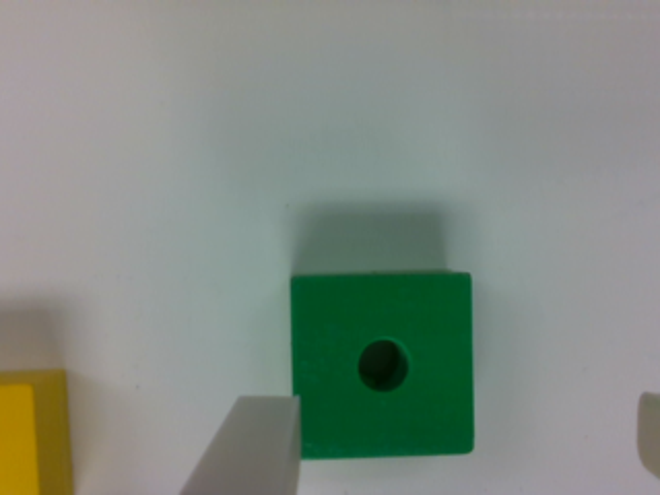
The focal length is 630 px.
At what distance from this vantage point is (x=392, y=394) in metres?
0.194

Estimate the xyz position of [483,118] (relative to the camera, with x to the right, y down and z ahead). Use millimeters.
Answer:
(54, -45, 224)

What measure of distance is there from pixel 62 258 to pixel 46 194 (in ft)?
0.073

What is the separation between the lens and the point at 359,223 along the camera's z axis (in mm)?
222

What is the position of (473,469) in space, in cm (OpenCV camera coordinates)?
(5.0, 7.9, 22.5)

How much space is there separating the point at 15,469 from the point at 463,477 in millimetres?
146

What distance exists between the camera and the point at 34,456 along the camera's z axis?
19.4cm

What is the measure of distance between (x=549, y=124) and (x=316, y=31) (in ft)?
0.290

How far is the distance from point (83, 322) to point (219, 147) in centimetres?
7.5

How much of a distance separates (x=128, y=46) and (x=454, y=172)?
0.120 metres

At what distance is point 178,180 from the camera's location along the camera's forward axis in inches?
8.56

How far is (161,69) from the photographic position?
0.217 meters

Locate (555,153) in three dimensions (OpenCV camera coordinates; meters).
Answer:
(0.080, -0.033, 0.226)

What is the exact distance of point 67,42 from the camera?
21.5 centimetres

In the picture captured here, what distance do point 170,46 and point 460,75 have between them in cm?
10.1

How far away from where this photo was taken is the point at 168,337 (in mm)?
218

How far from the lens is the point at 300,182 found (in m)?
0.220

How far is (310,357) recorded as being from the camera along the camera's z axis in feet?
0.632
